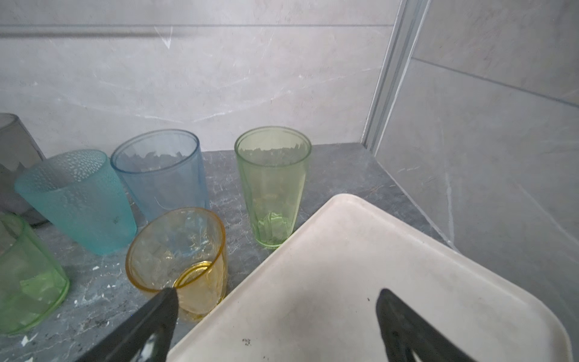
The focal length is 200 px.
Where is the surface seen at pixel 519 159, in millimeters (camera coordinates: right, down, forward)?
(313, -27, 263)

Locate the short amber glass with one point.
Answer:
(178, 250)

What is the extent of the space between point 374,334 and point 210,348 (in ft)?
0.549

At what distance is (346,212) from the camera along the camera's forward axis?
33.5 centimetres

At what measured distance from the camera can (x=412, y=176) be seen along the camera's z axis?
1.404ft

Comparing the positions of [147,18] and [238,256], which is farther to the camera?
[147,18]

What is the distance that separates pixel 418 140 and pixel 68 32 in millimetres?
661

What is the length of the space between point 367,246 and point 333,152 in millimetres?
237

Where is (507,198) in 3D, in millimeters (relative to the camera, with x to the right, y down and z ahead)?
(314, 22, 278)

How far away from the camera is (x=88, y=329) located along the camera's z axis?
211 mm

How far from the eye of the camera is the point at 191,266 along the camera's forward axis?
10.37 inches

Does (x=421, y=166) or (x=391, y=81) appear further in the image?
(x=391, y=81)

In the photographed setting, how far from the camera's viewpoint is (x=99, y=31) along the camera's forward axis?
34.8 cm

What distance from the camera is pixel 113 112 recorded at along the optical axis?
0.419m

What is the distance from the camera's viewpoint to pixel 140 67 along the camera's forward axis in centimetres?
38.4

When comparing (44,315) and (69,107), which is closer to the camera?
(44,315)

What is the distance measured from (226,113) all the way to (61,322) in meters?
0.386

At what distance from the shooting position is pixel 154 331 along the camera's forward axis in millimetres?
78
